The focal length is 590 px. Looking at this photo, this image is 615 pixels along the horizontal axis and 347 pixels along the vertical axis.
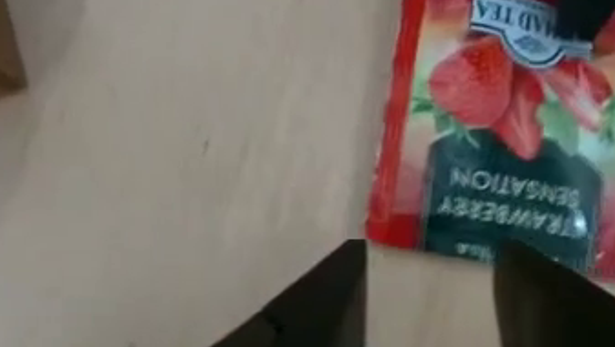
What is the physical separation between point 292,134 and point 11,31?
0.07m

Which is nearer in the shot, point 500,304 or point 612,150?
point 500,304

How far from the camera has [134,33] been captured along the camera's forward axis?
0.14m

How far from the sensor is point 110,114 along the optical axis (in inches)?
5.47

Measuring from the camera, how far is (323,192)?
0.14m

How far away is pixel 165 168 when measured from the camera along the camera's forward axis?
137 mm

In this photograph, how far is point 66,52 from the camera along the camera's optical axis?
14.1cm

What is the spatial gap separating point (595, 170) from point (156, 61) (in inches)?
4.25

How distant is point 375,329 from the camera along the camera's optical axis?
5.18 inches

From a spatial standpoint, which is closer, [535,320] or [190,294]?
[535,320]

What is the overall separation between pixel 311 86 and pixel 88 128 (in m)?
0.05

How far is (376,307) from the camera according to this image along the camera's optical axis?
5.22 inches

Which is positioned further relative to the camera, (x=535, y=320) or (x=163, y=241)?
(x=163, y=241)

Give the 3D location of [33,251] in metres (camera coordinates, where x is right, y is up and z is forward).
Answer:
(-0.059, -0.017, 0.133)

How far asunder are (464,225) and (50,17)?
10.8 cm

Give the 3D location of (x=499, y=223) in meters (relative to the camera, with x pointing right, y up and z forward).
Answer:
(0.044, -0.012, 0.133)

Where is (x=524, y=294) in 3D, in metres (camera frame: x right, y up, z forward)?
(0.031, -0.017, 0.082)

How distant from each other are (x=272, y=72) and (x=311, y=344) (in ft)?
0.28

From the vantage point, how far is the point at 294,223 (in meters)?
0.14

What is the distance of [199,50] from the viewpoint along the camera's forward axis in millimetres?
142

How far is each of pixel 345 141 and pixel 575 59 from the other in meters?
0.06
